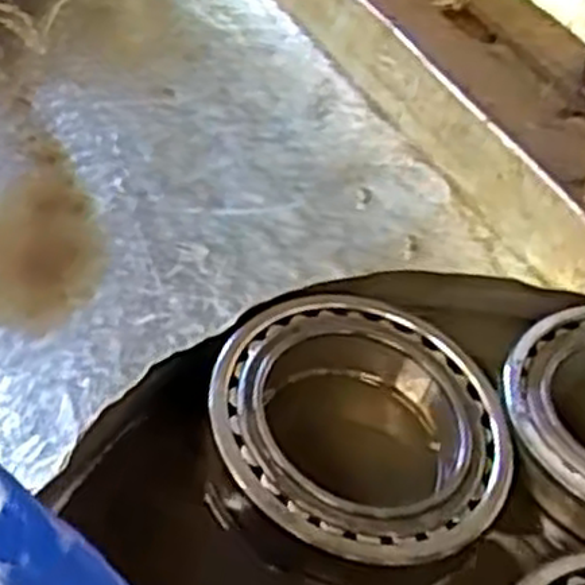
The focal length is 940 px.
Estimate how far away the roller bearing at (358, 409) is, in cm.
52.9
